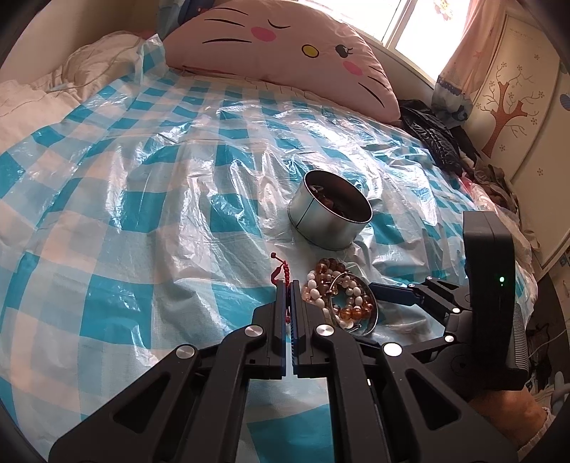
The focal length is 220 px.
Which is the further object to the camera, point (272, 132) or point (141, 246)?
point (272, 132)

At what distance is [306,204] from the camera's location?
242 millimetres

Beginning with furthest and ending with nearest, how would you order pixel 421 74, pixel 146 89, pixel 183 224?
pixel 421 74 > pixel 146 89 > pixel 183 224

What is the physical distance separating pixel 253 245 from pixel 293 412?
0.15 metres

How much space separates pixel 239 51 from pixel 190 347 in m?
0.88

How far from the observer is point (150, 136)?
0.26 meters

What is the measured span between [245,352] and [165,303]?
0.10m

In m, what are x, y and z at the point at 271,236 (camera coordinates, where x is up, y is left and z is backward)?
(-0.005, 0.012, -0.231)

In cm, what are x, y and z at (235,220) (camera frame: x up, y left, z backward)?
(1.1, 4.8, -21.9)

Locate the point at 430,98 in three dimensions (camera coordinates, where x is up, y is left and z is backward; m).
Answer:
(0.900, -0.992, -1.021)

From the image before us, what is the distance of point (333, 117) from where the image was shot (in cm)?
68.0

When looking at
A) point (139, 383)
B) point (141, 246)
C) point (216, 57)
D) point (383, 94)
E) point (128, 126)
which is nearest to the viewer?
point (139, 383)

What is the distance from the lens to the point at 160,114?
34.4 centimetres

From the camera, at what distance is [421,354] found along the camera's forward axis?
9.8 cm

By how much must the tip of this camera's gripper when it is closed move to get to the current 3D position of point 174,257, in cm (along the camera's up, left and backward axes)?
(1.5, 8.7, -3.0)

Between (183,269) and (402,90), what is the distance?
144.4cm

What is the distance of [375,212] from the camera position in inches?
12.74

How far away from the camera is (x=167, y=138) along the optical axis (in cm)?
27.9

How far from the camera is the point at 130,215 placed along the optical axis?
0.18 m

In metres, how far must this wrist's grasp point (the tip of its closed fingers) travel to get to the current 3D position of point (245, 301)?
0.05

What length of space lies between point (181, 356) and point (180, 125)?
1.269 feet

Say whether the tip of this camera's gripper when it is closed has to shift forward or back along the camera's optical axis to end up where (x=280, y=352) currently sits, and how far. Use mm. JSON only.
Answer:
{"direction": "back", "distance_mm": 59}

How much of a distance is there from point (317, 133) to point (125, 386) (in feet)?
1.92

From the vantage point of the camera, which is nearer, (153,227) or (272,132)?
(153,227)

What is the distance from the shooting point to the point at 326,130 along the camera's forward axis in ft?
1.78

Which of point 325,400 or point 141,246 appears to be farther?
point 141,246

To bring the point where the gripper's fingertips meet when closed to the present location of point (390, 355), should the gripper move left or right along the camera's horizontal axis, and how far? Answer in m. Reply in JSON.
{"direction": "right", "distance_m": 0.037}
